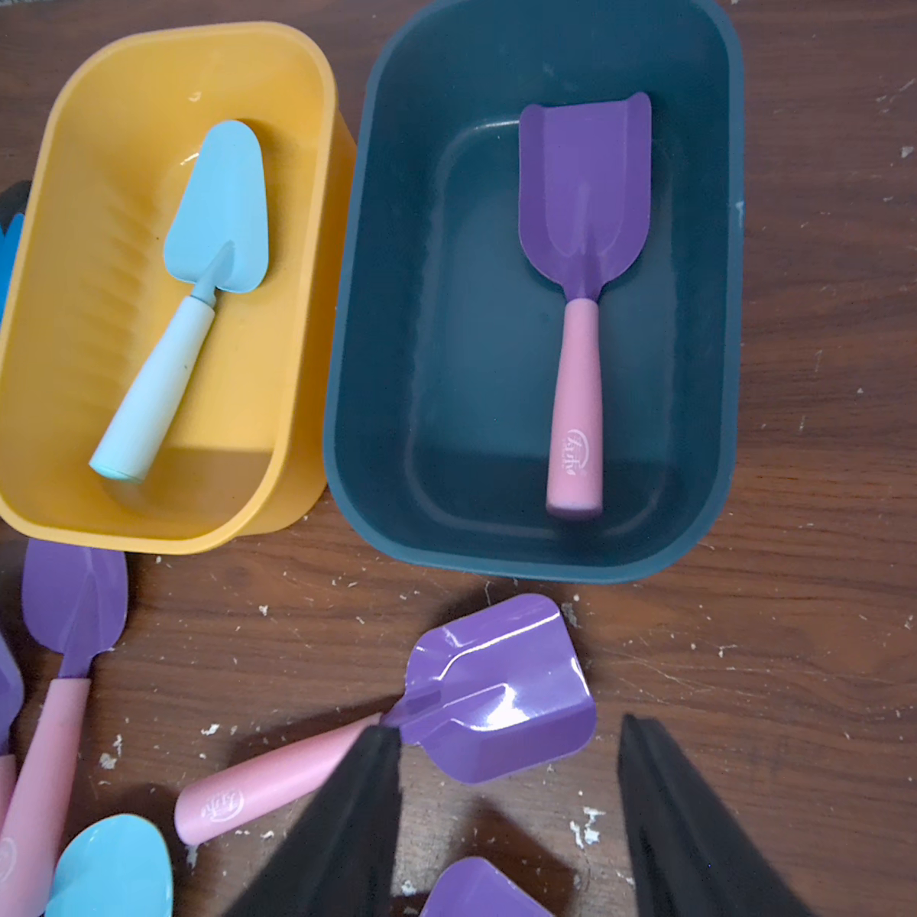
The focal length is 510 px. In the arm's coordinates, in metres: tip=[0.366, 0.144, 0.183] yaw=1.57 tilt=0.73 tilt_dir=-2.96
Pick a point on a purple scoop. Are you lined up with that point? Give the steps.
Purple scoop: pixel (498, 690)
Spot straight below the gripper: (541, 664)
Offset right in the picture ≈ -0.020 m
Offset up in the picture ≈ -0.011 m
Picture right, in the arm's axes = (cos(yaw), sin(yaw)) = (cos(1.57), sin(1.57)) = (0.001, 1.000)
Picture up, in the arm's axes = (-sin(yaw), cos(yaw)) = (-1.000, 0.001)
Move = offset right · picture right + offset up · picture up = -0.020 · (0.001, 1.000) + (-0.011) · (-1.000, 0.001) = (0.011, -0.020) m
New position = tip + move = (0.366, 0.144) + (0.011, -0.020) = (0.377, 0.124) m
Distance to move = √(0.011² + (-0.020)²) = 0.023 m
Lined up (within 0.02 m)? 0.023 ≥ 0.02, so no
